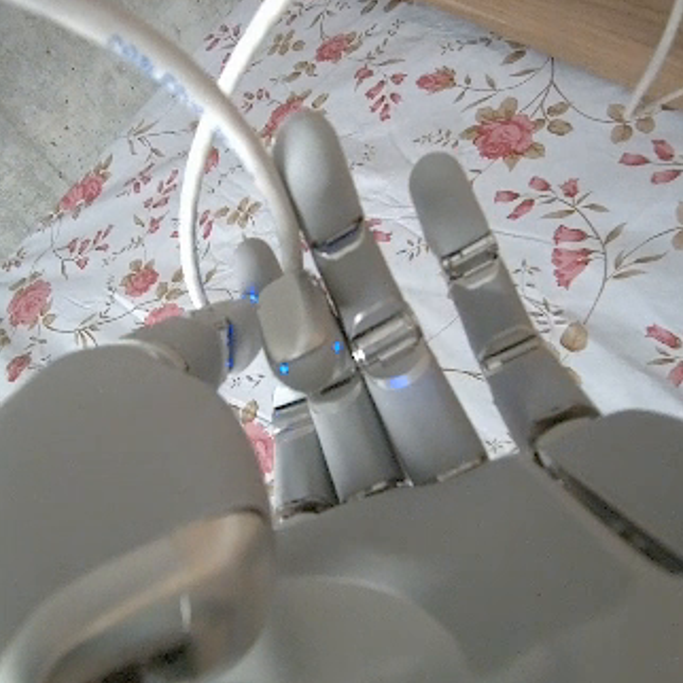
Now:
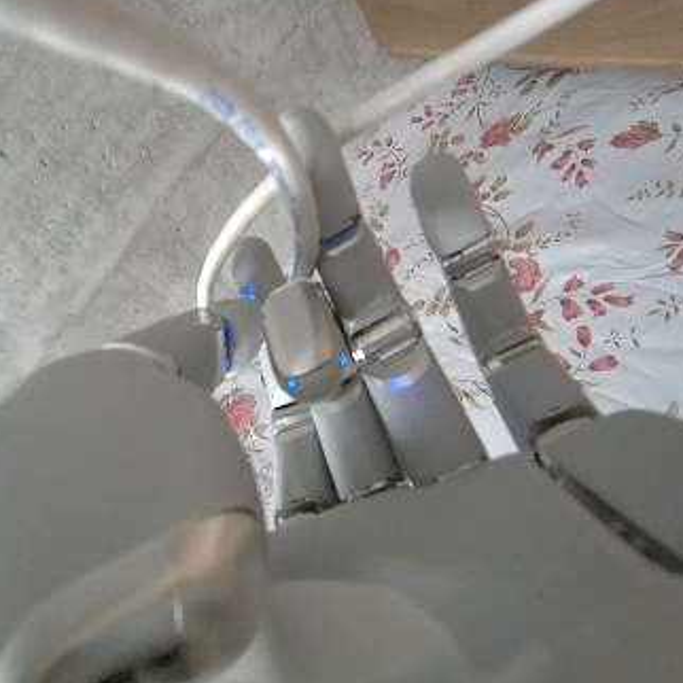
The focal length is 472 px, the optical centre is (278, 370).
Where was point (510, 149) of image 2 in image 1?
[338, 67]
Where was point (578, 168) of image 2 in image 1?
[385, 101]
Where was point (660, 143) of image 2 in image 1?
[453, 92]
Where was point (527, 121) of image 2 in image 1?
[359, 42]
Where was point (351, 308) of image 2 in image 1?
moved
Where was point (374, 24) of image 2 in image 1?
out of view
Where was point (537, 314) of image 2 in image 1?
hidden
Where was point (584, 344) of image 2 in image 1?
hidden
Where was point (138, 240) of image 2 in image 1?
out of view
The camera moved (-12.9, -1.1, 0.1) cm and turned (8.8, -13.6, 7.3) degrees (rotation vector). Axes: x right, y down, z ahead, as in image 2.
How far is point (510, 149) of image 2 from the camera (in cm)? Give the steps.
Same point in image 1: (338, 67)
Lens distortion: small, but non-square pixels can throw off triangulation
Depth ≈ 65.0 cm
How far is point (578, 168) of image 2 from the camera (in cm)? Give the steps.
Same point in image 1: (385, 101)
Lens distortion: small, but non-square pixels can throw off triangulation
Depth ≈ 56.8 cm
